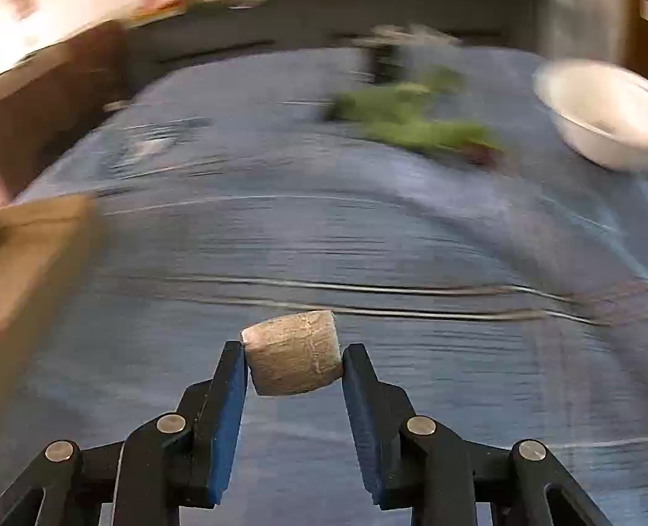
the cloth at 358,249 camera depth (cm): 23.3
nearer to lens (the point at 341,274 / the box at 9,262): point at 341,274
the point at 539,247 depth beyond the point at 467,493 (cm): 15.0
